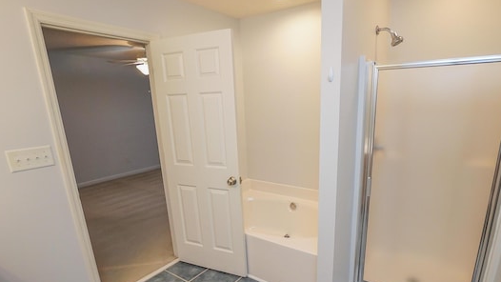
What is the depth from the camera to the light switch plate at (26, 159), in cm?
153.4
